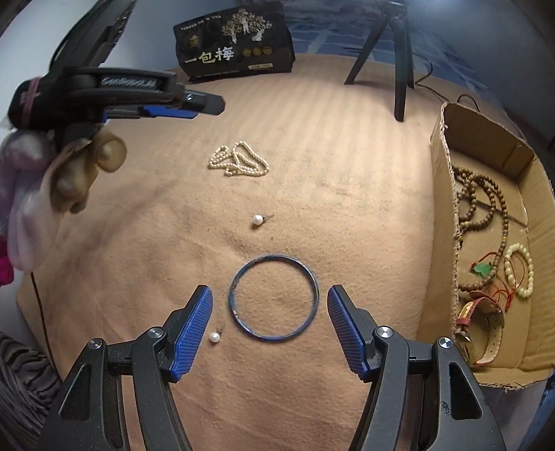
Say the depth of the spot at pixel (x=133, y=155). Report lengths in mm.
302 mm
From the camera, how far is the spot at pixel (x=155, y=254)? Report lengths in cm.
20.3 cm
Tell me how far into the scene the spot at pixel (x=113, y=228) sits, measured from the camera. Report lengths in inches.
9.2 in
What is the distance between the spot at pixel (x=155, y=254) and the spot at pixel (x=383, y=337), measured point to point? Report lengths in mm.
214 mm
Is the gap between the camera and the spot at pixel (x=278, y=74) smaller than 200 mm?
no
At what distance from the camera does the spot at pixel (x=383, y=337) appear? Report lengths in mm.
69 mm
